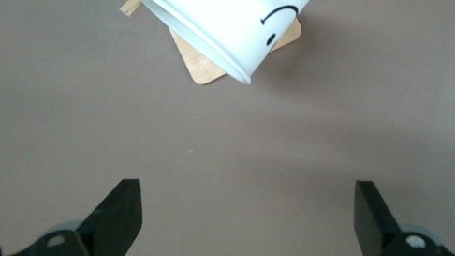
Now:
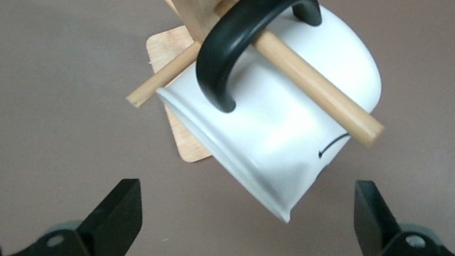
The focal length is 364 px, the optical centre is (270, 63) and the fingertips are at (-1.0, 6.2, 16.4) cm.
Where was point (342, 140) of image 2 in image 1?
[284, 11]
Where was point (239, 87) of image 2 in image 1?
out of view
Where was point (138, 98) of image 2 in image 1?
[128, 8]
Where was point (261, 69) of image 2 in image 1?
out of view
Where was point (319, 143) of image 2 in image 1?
[261, 13]
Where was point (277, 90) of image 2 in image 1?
out of view
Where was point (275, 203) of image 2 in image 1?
[237, 66]
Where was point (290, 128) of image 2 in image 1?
out of view
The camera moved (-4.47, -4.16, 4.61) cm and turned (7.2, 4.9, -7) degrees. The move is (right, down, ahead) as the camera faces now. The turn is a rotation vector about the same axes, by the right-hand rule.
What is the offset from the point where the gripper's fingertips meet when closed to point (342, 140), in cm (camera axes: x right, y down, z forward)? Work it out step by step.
Match in image 1: (284, 11)
Lens distortion: small
Corrected for the turn = (284, 11) rotated by (-7.2, -4.9, 7) degrees = (256, 57)
Parallax in x = 256 - 342 = -86 px
Pixels from centre = 256 - 270 = -14 px
Depth = (focal length * move right - pixels from centre * move ahead) / parallax = (364 * (-4.47) - (-14) * 4.61) / (-86) = (-1627.08 - (-64.54)) / (-86) = -1562.54 / (-86) = 18.2 cm
Right of the camera = (x - centre x) * depth / focal length = (342 - 270) * 18.2 / 364 = 3.6 cm
Down from the camera = (y - centre y) * depth / focal length = (140 - 63) * 18.2 / 364 = 3.8 cm
Offset = (right, down, depth) - fingertips = (3.6, 3.8, 18.2) - (-1.0, 6.2, 16.4) = (4.6, -2.4, 1.8) cm
Between the fingers? no
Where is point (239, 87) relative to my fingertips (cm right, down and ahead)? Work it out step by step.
Match in image 1: out of view, so can't triangulate
Depth by eye ≈ 15.9 cm
Right of the camera = (x - centre x) * depth / focal length = (239 - 270) * 15.9 / 364 = -1.4 cm
Down from the camera = (y - centre y) * depth / focal length = (87 - 63) * 15.9 / 364 = 1.0 cm
Offset = (right, down, depth) - fingertips = (-1.4, 1.0, 15.9) - (-1.0, 6.2, 16.4) = (-0.4, -5.2, -0.5) cm
Between the fingers? no
